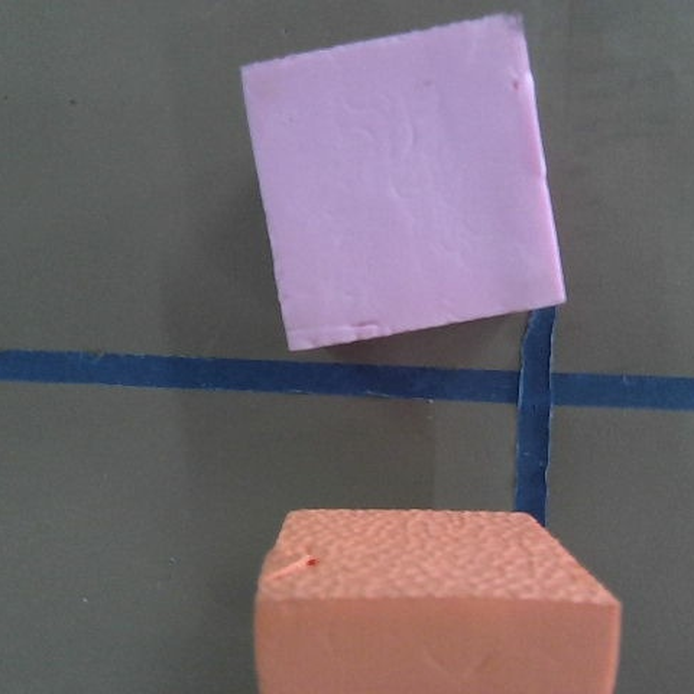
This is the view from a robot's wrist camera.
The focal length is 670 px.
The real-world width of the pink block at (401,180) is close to 5.4 centimeters.
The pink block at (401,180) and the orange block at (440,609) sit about 7.6 centimeters from each other.
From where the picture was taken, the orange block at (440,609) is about 8.9 centimeters away.
